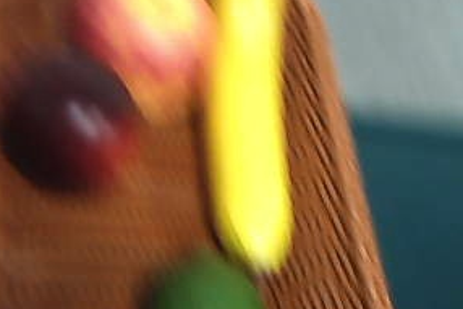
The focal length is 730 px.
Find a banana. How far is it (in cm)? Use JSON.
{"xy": [248, 175], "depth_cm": 36.3}
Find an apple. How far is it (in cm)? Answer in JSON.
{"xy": [72, 123], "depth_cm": 31.6}
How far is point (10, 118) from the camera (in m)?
0.327
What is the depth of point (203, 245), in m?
0.379
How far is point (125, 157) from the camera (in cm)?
33.4
